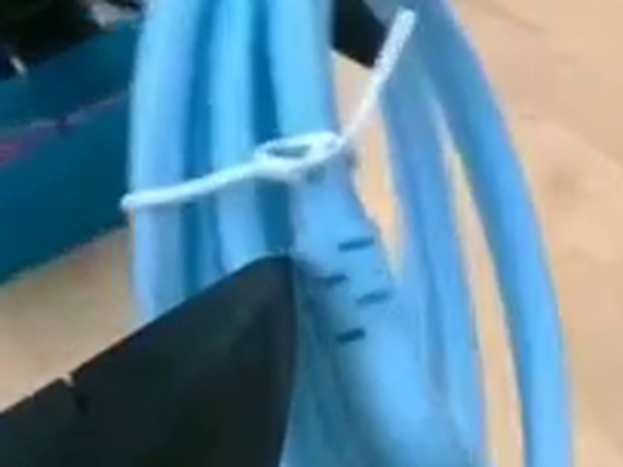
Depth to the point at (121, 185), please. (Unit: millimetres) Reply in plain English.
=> Depth: 563 millimetres.
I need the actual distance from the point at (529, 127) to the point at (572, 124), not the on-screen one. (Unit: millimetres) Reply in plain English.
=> That's roughly 23 millimetres.
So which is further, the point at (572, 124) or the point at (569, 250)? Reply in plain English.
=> The farther one is the point at (572, 124).
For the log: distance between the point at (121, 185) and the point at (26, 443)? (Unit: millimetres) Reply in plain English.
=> The distance is about 504 millimetres.
